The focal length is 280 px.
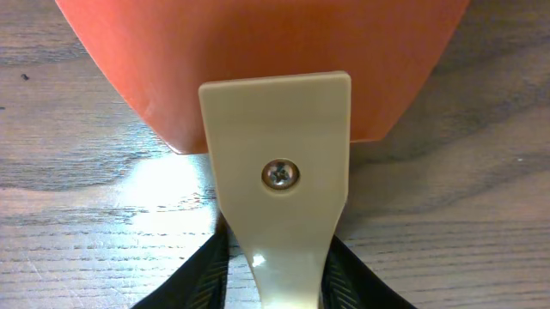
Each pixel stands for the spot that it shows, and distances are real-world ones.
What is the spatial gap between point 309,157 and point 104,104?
60mm

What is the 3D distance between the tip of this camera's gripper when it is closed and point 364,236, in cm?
3.3

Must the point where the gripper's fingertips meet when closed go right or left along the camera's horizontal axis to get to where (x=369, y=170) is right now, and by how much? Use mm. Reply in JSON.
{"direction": "right", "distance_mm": 30}

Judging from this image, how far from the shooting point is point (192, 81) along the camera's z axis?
6.1cm

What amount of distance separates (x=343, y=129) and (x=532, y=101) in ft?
0.20

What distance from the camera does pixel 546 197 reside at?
91mm

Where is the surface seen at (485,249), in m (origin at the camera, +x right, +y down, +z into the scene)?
(0.076, 0.034, 0.098)

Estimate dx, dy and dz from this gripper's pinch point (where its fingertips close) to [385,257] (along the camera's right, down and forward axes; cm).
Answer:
(4.1, 0.3, 0.4)

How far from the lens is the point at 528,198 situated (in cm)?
9.1

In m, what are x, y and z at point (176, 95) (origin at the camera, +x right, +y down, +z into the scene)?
(-0.022, -0.013, 0.062)

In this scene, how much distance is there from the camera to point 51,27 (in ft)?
0.23

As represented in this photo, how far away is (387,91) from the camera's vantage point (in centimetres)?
6.1

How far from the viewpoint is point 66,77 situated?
7.6 cm

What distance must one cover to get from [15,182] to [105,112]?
40 millimetres

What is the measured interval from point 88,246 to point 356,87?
102 mm

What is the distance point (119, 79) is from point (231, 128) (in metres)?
0.03

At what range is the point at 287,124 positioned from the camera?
0.204ft

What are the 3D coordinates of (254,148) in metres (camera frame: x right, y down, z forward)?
(-0.004, -0.001, 0.064)

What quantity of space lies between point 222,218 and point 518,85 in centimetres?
9.6

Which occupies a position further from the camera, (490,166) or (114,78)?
(490,166)

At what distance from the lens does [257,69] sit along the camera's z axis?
6.0 centimetres

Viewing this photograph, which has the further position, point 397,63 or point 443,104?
point 443,104

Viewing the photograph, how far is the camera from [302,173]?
0.07 meters

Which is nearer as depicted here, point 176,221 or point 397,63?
point 397,63

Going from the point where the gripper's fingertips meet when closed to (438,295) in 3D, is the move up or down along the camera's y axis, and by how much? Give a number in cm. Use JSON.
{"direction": "down", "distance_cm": 2.0}
